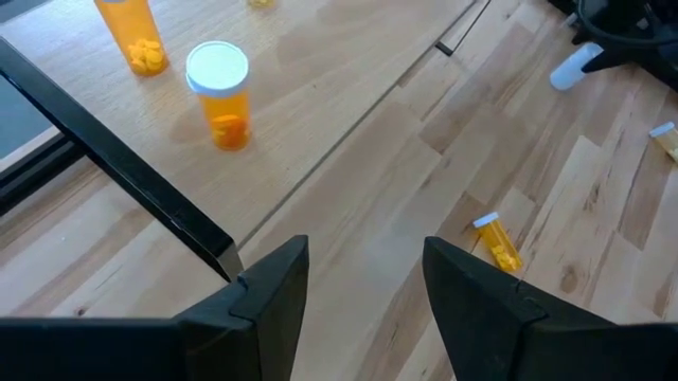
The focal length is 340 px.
Quick check: is the white cap @ (217,65) too wide for fingers that open to 5.2 centimeters? Yes or no?

No.

Toward which side of the frame must the white cap @ (217,65) be moved to get to the white bottle @ (568,74)? Say left or right.

Right.

hey, in this photo is the yellow bottle @ (142,41) on the left or right side of the white bottle @ (568,74)?

Left.

